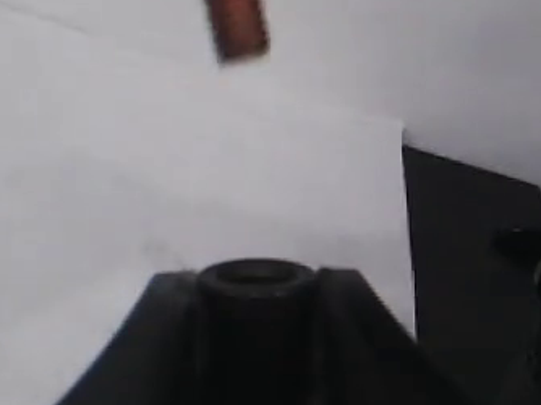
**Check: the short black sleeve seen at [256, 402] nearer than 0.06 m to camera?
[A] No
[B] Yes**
A

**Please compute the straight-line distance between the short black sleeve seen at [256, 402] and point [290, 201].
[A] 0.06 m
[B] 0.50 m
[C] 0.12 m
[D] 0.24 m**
B

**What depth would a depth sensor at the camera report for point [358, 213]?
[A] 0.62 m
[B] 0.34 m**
A

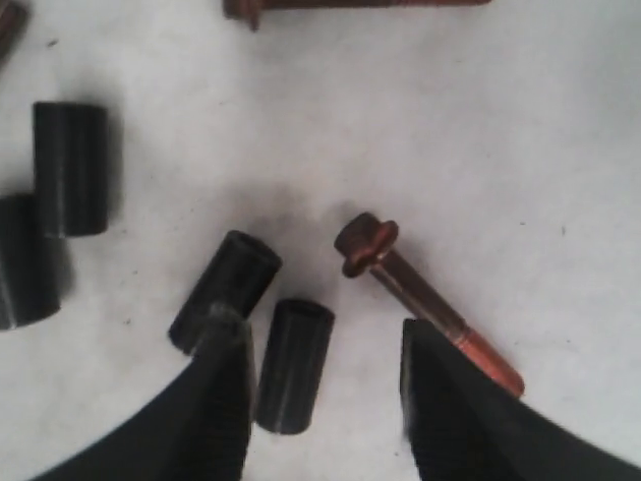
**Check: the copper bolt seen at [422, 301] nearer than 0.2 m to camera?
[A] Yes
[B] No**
A

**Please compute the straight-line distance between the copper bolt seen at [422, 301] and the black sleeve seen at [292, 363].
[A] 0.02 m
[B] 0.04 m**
B

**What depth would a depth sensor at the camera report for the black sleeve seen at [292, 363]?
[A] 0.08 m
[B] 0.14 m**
B

